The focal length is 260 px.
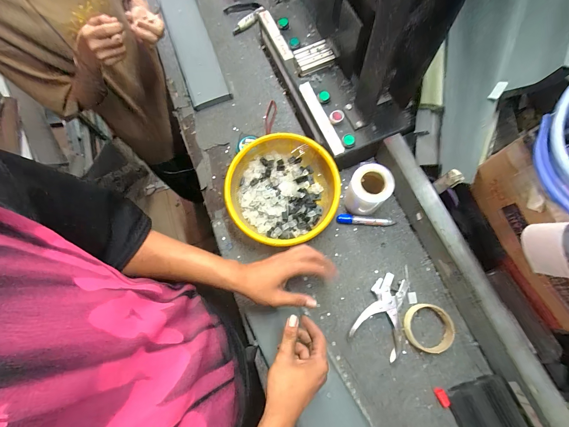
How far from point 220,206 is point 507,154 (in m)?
0.544

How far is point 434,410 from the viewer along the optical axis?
0.482 meters

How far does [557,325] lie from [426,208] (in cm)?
27.4

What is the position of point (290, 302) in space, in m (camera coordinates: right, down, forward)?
(0.010, 0.147, 0.439)

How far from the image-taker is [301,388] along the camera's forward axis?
0.363 meters

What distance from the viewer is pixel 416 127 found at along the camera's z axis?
524 mm

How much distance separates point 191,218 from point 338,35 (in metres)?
1.293

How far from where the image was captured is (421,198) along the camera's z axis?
0.519 m

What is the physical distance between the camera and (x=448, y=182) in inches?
18.47

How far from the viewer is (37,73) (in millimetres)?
584

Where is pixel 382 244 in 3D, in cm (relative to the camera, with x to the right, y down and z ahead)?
(21.2, 6.6, 57.0)

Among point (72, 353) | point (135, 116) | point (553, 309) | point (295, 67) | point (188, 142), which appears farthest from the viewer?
point (135, 116)

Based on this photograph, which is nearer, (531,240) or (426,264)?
(531,240)

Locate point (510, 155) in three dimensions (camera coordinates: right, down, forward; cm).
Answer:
(34.7, -8.9, 40.6)

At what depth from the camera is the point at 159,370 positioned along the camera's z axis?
25.6 centimetres

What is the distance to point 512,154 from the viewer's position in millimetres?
404

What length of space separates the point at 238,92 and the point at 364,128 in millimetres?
373

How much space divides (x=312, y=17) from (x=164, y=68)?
1.323 ft

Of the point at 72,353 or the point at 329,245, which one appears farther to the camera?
the point at 329,245

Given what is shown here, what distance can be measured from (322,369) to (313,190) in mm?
346

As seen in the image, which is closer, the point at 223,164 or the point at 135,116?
the point at 223,164

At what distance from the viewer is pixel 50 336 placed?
181mm

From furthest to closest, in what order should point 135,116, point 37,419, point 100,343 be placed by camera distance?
point 135,116, point 100,343, point 37,419
